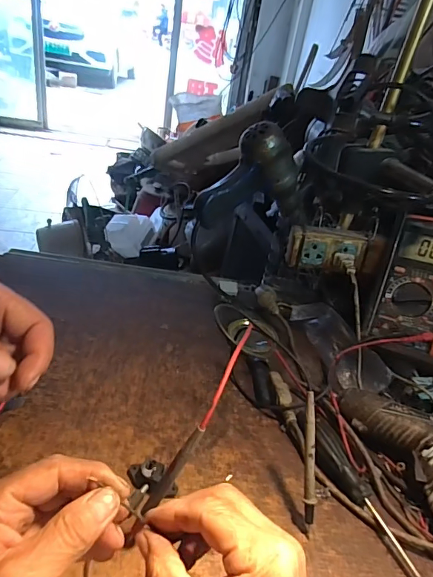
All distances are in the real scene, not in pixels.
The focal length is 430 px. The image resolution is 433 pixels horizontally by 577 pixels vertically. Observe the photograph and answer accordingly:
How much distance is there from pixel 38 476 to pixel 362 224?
0.542 meters

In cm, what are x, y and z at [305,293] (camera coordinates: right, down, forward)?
(13.6, 0.7, 65.7)

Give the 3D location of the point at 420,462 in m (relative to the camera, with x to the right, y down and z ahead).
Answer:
(0.198, 0.169, 0.415)

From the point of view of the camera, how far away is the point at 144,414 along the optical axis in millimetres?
441

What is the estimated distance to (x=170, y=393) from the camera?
1.539 feet

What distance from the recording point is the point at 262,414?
1.550ft

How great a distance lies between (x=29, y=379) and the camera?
0.272m

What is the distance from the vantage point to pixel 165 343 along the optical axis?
0.535 m

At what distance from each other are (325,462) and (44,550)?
0.286m

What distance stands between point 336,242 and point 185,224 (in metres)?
1.398

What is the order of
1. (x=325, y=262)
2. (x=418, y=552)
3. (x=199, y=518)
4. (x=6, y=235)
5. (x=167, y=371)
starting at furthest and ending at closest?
(x=6, y=235)
(x=325, y=262)
(x=167, y=371)
(x=418, y=552)
(x=199, y=518)

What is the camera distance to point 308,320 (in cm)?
60.4

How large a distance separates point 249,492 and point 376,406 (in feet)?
0.537

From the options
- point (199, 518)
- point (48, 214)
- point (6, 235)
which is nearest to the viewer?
point (199, 518)

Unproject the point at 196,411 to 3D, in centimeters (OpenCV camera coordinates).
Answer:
(-2.2, 13.2, 45.6)

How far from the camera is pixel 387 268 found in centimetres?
54.3

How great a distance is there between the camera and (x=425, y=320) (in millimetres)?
515

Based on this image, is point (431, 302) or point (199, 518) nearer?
point (199, 518)

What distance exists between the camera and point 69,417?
420mm

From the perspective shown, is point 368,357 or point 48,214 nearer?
point 368,357

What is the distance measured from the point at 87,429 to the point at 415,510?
0.323 meters

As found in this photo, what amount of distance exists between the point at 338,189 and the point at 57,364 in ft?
1.410

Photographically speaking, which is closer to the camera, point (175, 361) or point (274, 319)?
point (175, 361)
